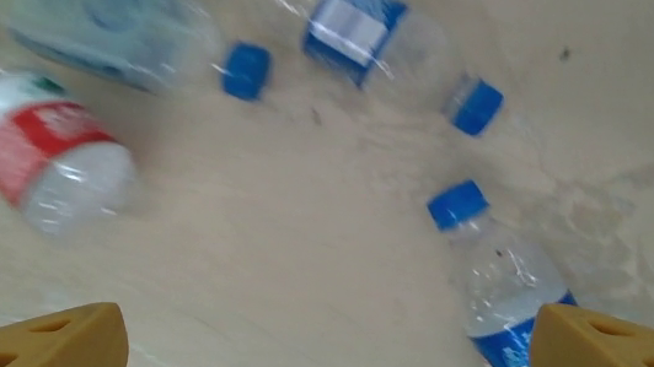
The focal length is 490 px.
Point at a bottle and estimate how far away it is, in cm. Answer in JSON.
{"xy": [512, 278], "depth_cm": 23.4}
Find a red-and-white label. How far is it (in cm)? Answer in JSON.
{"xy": [30, 136], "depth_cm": 23.6}
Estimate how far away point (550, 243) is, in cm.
28.7
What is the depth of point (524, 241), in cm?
24.1
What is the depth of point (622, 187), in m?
0.29
